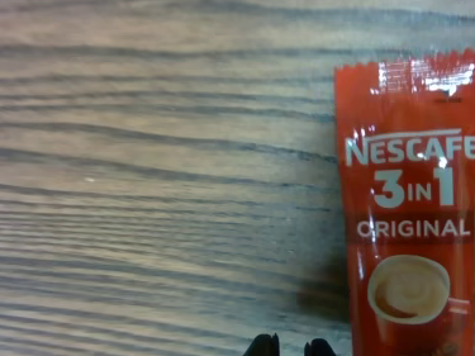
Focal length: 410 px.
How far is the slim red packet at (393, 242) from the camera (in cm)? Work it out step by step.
True size: about 2.8 cm
Opposite edges: (347, 242), (473, 242)
Apparent size = 473 - 347 = 126 px
Distance = focal length * true size / apparent size = 410 * 2.8 / 126 = 9.1 cm
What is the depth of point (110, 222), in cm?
12.0
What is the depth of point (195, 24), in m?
0.107
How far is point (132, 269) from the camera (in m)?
0.121
